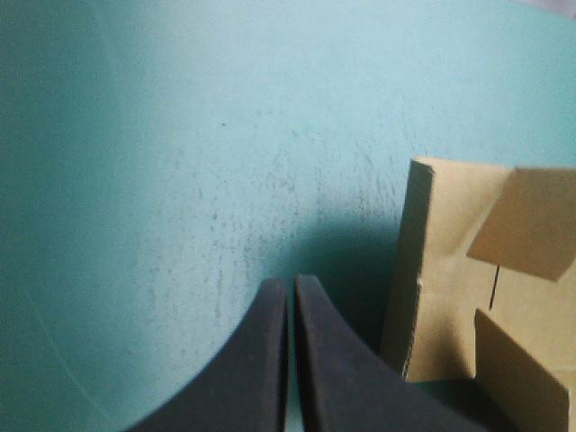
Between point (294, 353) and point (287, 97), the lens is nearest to point (294, 353).
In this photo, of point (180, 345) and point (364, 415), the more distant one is point (180, 345).
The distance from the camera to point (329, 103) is 43.0 cm.
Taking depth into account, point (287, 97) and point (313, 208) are 10.8 cm apart.
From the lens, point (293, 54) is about 43.3 cm away.
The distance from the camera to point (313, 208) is 38.8 cm.
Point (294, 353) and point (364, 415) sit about 5.5 cm from each other.
